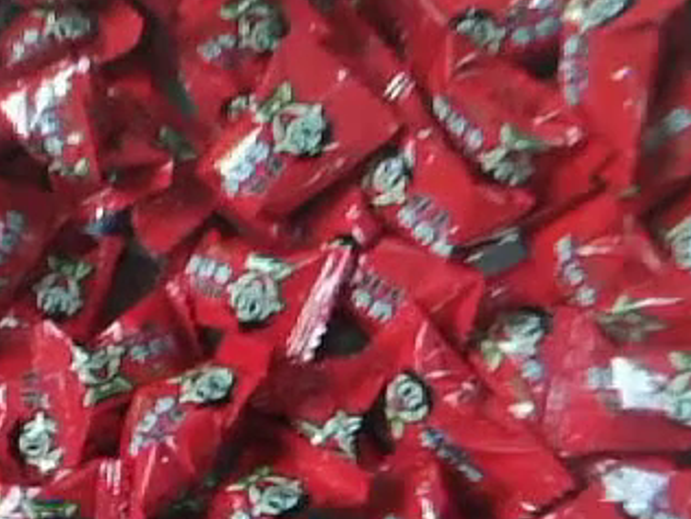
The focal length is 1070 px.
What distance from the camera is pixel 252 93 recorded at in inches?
9.24

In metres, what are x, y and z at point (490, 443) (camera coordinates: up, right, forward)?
(-0.035, 0.028, 0.212)

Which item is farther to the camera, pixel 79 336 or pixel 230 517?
pixel 79 336

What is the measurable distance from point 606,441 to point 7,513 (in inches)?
4.51

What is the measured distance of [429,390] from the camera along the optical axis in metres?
0.215

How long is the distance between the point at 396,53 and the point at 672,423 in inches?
3.64

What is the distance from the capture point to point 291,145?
0.220 meters

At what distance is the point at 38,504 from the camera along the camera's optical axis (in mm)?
202

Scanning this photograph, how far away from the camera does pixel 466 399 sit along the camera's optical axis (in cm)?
21.6

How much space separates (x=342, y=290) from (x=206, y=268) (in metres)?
0.030

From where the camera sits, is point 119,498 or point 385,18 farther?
point 385,18

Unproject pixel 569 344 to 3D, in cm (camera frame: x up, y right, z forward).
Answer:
(-1.7, 4.3, 21.7)

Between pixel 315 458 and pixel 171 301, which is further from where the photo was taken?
pixel 171 301

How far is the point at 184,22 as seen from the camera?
0.239 m

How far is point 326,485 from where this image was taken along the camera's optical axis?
208 millimetres

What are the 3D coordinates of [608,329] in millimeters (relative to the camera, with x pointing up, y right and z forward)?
(-14, 50, 218)

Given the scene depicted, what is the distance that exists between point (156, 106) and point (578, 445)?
115mm

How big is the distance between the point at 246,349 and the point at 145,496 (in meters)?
0.036

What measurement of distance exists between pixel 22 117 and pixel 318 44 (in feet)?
0.207

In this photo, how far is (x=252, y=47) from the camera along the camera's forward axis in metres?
0.230

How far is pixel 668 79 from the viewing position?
0.707ft
